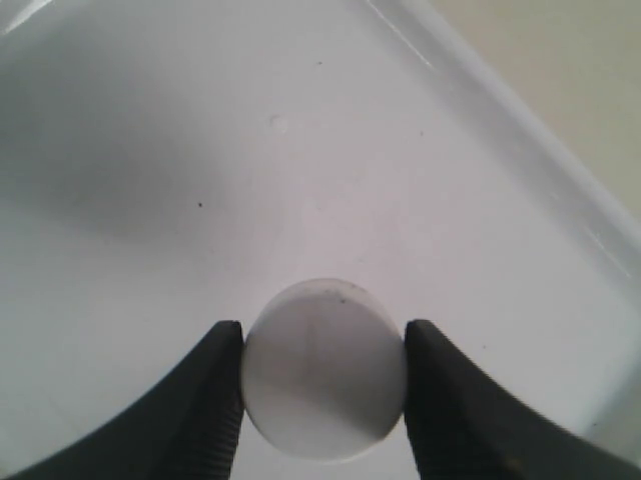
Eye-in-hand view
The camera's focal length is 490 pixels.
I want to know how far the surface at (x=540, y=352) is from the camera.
about 16.8 cm
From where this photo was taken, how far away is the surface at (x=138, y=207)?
about 15.7 cm
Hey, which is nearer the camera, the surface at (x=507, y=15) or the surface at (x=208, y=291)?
the surface at (x=208, y=291)
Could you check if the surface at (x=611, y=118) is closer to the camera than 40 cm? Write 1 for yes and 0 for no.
1
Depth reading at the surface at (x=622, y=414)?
about 16.8 cm
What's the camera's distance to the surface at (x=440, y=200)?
about 17.0 cm
